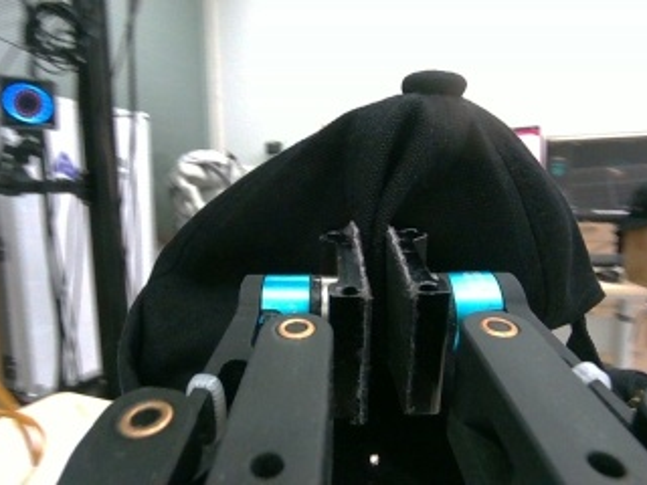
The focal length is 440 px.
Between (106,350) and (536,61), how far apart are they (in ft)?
9.453

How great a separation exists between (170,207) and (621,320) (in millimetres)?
2670

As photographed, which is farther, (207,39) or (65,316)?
(207,39)

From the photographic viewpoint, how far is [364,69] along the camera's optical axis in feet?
10.832

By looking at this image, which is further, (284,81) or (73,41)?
(284,81)

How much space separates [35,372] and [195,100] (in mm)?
2537

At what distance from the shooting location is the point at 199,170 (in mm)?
2944

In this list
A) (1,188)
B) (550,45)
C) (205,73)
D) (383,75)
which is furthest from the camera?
(205,73)

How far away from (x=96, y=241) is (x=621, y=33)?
3005 mm

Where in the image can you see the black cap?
[401,203]

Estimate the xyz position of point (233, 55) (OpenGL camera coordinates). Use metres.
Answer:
(-0.768, 1.597, -3.737)

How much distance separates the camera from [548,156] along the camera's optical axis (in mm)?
1688

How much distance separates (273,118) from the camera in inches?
143.56

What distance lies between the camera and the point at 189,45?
139.14 inches

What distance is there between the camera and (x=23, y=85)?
3.602 ft

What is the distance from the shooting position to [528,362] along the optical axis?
5.9 centimetres

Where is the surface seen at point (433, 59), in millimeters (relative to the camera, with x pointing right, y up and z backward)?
(772, 1284, -3067)

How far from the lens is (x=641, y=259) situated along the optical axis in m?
1.290
